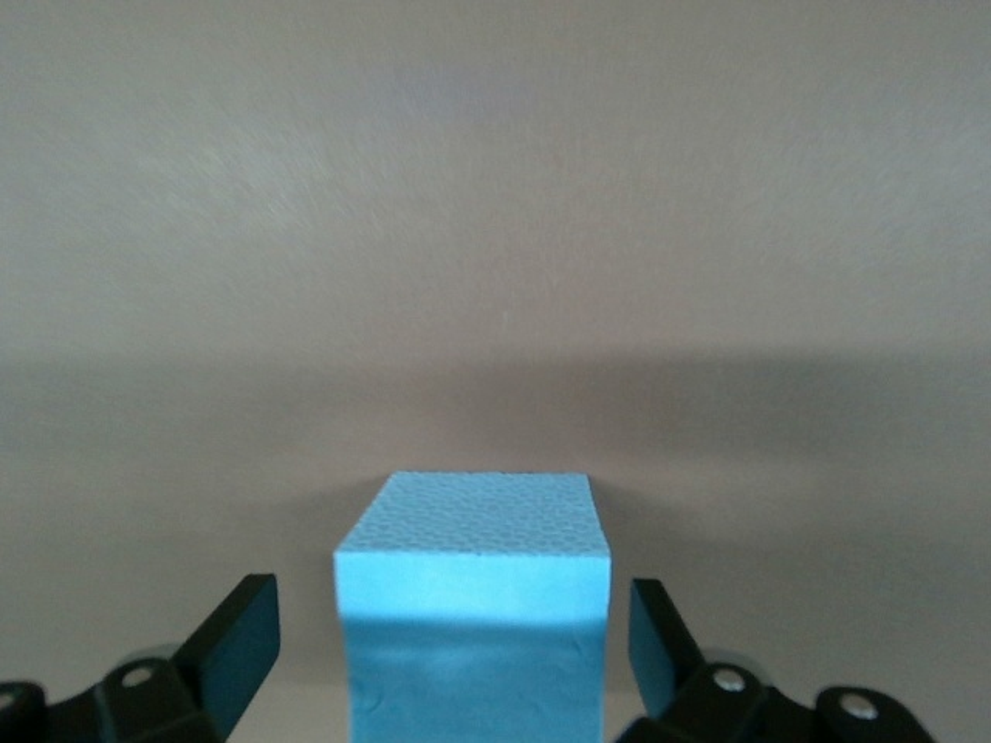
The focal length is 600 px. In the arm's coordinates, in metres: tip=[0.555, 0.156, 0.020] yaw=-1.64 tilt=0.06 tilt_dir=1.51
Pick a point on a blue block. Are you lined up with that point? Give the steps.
Blue block: pixel (469, 621)
Going straight down, the gripper lands at: (460, 591)
Error right in the image ≈ 0.005 m
Error up in the image ≈ 0.009 m (as if seen from straight overhead; perspective puts the point's pixel below the landing spot)
Image right, in the arm's axes = (cos(yaw), sin(yaw)) = (cos(-1.64), sin(-1.64)) = (-0.069, -0.998)
Image up, in the arm's axes = (-sin(yaw), cos(yaw)) = (0.998, -0.069)
Move = error right * image right + error up * image up = 0.005 * (-0.069, -0.998) + 0.009 * (0.998, -0.069) = (0.009, -0.006) m
New position = tip + move = (0.555, 0.156) + (0.009, -0.006) = (0.564, 0.150) m
Length of the move = sqrt(0.009^2 + (-0.006)^2) = 0.011 m
Lined up (within 0.02 m)? 0.011 < 0.02, so yes
